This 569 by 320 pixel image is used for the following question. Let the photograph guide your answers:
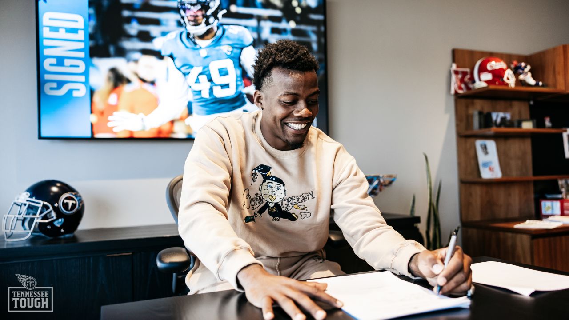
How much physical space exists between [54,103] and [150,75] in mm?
561

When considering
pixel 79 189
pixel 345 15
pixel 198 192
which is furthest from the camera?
pixel 345 15

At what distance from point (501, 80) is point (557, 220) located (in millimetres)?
1142

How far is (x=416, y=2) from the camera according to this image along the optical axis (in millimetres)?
3260

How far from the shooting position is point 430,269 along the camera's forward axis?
969 millimetres

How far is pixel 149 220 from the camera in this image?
2.53m

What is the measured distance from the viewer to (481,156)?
11.0ft

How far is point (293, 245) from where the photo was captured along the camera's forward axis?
1.39 meters

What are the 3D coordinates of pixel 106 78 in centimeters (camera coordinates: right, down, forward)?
(-106, -48, 241)

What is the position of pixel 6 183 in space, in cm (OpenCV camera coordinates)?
(-156, 13, 228)

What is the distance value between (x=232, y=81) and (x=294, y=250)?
1550 millimetres

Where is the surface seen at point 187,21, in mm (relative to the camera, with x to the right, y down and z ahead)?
(-619, -882, 2584)

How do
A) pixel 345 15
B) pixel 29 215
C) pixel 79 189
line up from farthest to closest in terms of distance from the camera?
pixel 345 15 > pixel 79 189 > pixel 29 215

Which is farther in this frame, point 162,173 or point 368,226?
point 162,173

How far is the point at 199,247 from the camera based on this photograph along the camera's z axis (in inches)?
40.2

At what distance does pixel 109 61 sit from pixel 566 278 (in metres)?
2.41

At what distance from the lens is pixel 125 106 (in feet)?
8.01

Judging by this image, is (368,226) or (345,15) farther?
(345,15)

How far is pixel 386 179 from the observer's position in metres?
2.70

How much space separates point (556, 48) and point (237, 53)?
2.64m

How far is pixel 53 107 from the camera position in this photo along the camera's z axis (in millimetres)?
2322

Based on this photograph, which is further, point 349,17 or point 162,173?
point 349,17

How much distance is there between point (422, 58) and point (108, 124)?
2398 millimetres
